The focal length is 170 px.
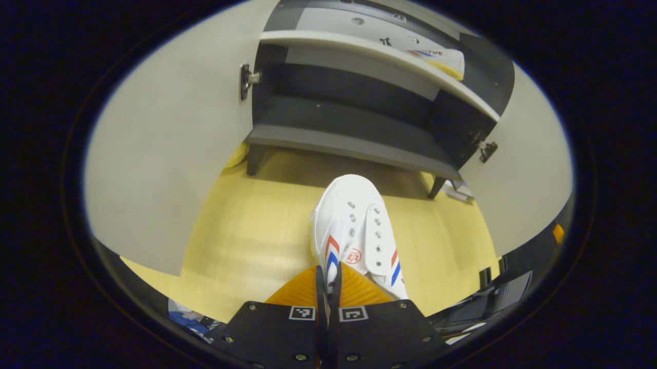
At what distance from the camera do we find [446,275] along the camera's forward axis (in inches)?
7.45

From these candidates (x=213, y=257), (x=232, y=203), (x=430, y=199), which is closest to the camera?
(x=213, y=257)

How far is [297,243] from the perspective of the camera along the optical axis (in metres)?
0.198

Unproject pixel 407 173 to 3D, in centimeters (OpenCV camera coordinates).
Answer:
(17.9, -3.1, 34.3)

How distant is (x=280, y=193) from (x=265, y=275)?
138 millimetres

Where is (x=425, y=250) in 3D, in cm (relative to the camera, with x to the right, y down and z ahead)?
(16.2, 12.4, 22.1)

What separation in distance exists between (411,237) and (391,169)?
0.562ft

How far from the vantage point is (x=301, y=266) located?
17.7 centimetres

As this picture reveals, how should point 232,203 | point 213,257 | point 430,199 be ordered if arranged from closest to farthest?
point 213,257, point 232,203, point 430,199

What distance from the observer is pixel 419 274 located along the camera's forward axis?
0.621 feet

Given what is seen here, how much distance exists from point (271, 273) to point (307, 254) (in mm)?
56

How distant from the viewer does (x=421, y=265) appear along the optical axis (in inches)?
7.89

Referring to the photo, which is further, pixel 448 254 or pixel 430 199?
pixel 430 199

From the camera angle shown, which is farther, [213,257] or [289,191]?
[289,191]

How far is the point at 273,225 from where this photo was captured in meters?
0.207

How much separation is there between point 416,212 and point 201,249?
35.6 cm

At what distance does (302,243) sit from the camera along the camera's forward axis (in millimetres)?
200

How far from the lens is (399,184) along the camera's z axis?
312 millimetres

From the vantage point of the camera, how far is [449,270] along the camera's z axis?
0.649 feet

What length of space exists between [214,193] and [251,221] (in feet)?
0.278

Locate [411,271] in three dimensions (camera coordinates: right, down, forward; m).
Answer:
(0.126, 0.148, 0.192)

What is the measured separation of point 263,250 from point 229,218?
7.2cm

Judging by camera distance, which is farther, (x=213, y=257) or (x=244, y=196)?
(x=244, y=196)
